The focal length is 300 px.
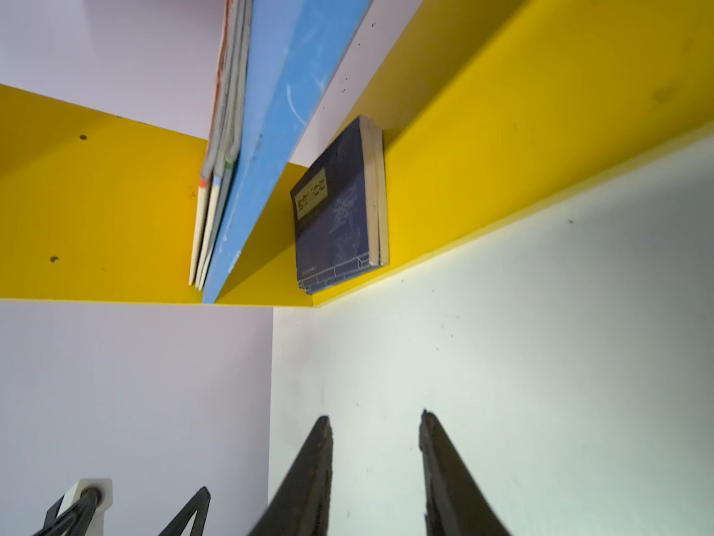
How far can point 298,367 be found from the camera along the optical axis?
47.8 cm

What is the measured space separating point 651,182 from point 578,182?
25mm

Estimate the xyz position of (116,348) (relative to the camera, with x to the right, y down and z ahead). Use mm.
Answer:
(-435, 135, 572)

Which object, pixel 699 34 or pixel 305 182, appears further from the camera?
pixel 305 182

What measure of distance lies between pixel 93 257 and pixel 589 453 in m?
0.42

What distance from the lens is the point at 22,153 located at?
12.01 inches

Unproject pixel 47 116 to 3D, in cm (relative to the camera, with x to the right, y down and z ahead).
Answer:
(-31.6, -14.5, 32.1)

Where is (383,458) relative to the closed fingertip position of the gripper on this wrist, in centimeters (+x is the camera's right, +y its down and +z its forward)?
(1.8, 10.5, 16.6)

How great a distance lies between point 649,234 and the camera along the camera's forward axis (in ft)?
0.38

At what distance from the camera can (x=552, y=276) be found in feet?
0.48

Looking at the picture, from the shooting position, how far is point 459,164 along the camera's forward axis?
0.20 m

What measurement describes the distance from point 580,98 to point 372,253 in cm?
16.7

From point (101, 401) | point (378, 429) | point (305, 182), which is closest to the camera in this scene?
point (378, 429)

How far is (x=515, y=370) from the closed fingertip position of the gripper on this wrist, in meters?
0.10

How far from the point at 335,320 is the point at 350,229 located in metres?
0.13

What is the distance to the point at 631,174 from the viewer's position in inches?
4.77

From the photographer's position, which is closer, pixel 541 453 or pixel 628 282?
pixel 628 282

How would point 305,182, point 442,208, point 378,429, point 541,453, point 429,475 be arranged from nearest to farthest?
1. point 429,475
2. point 541,453
3. point 442,208
4. point 378,429
5. point 305,182

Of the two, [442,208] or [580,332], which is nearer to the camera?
[580,332]

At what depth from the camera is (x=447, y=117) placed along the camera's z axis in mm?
210

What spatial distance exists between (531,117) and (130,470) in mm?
739

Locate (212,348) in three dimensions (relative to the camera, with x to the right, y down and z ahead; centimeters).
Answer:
(-29.5, 15.2, 63.5)

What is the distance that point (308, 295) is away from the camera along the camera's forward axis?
1.371 feet

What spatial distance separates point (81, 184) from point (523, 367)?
0.43m

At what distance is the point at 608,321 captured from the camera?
12.5cm

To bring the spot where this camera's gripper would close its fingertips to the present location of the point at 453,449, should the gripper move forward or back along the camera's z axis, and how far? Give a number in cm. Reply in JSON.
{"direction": "back", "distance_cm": 1.9}

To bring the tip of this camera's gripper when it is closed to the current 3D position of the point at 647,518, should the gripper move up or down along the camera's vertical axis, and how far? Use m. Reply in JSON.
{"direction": "down", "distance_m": 0.040}
